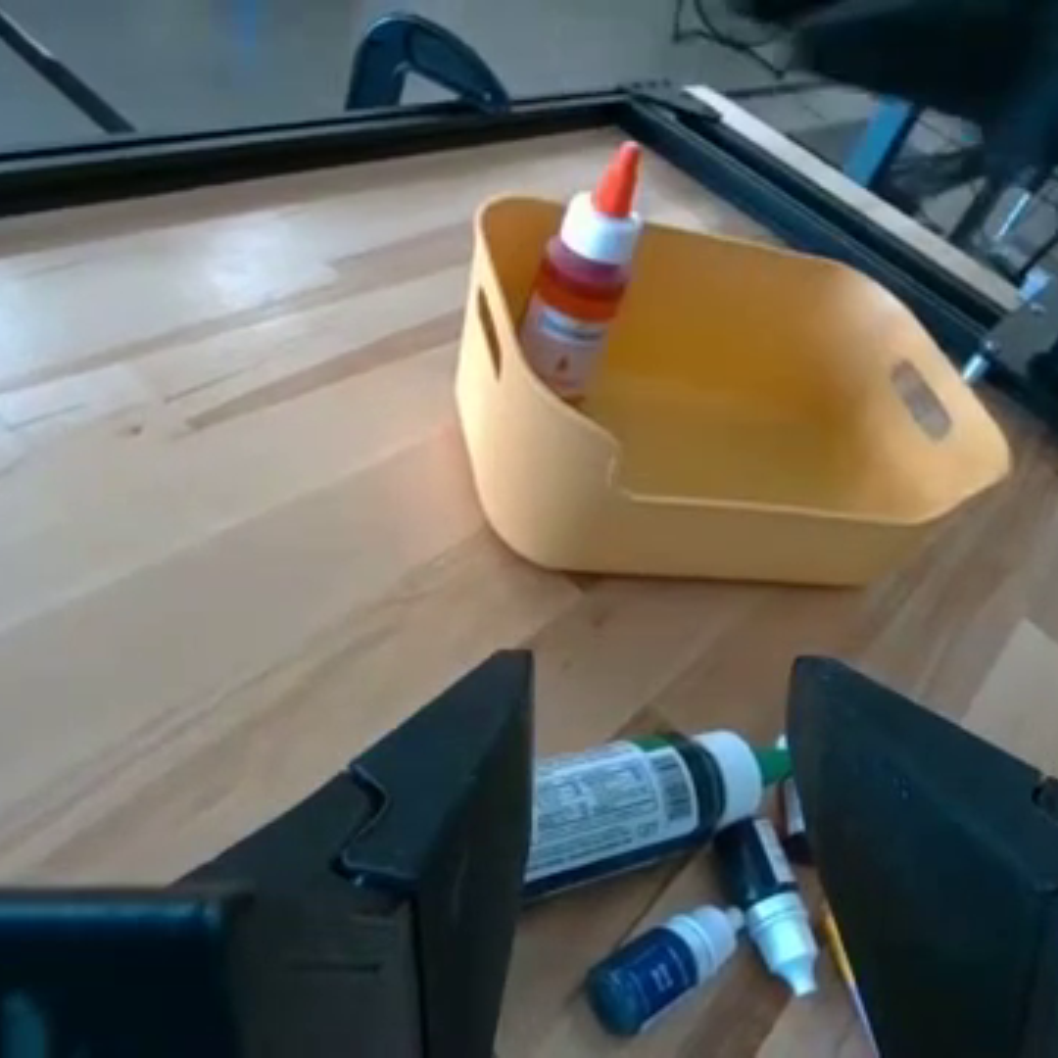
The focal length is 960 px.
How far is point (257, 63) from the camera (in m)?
2.63
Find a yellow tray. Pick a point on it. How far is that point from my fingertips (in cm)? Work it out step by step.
Where the fingertips would meet: pixel (679, 703), depth ≈ 11.0 cm
Yellow tray: pixel (777, 439), depth ≈ 47.0 cm
Ahead = object depth − fingertip depth = 47.0 − 11.0 = 36.0 cm
Right of the fingertips ≈ 8.2 cm
Down from the fingertips ≈ -6.7 cm
Distance = √(ahead² + right² + down²) = √(36.0² + 8.2² + (-6.7)²) = 37.5 cm
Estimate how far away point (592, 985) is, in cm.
24.3
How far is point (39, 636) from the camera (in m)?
0.27
